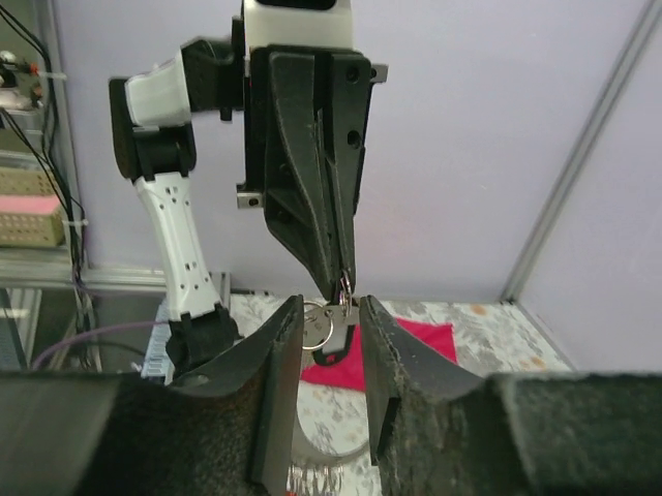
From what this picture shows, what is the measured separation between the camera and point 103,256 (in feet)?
2.692

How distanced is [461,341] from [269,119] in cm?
75.7

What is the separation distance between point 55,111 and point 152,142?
27.7cm

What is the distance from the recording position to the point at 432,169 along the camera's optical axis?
33.65 inches

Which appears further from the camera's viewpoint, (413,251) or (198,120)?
(413,251)

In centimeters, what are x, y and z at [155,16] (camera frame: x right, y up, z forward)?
(-27.8, 36.8, 62.1)

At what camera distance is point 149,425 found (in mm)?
35

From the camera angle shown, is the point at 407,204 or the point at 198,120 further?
the point at 407,204

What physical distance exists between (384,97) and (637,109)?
495 mm

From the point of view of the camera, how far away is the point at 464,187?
2.929 ft

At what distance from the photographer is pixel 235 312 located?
2.617ft

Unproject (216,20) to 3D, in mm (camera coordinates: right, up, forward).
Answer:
(-188, 371, 639)

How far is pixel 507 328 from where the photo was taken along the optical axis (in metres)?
0.932

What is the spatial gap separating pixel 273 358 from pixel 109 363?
27.41 inches

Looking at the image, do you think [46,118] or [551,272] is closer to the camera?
[46,118]

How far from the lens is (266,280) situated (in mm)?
927

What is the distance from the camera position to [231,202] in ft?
2.661

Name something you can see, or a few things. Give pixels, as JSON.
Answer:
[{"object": "black-capped key", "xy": [338, 354]}, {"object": "hanging ring", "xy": [318, 324]}]
